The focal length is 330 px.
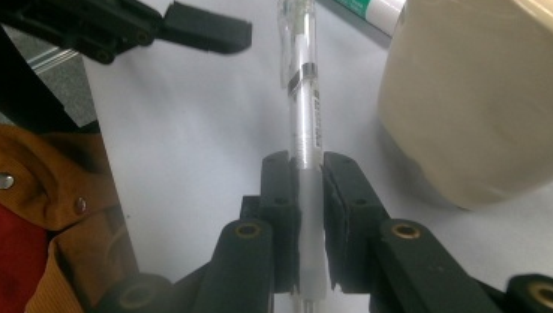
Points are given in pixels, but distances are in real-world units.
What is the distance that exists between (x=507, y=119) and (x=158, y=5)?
24.3 cm

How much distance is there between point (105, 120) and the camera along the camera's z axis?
212mm

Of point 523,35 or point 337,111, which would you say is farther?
point 337,111

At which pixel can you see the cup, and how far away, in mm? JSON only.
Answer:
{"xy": [499, 92], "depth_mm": 92}

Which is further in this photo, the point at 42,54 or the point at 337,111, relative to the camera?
the point at 42,54

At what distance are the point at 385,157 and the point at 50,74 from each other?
1.356 meters

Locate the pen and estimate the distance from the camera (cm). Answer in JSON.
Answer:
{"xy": [303, 92], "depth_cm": 9.8}

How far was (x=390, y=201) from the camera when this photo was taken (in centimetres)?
16.7

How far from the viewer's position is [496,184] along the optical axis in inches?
4.72

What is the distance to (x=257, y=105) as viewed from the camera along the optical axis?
0.201 meters

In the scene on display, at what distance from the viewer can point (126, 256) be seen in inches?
9.78

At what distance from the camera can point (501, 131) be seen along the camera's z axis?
98 millimetres

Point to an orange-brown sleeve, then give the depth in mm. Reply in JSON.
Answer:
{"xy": [57, 204], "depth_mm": 270}

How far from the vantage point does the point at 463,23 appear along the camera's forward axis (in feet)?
0.300

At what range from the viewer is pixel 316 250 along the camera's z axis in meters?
0.085

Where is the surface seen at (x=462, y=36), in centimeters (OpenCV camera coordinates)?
(5.4, -3.5, 9.4)

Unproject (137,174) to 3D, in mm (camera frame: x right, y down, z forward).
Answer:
(-83, 11, 193)

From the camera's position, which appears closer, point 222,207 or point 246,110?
point 222,207

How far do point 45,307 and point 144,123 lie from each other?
0.451 feet

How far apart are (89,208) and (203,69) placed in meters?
0.151
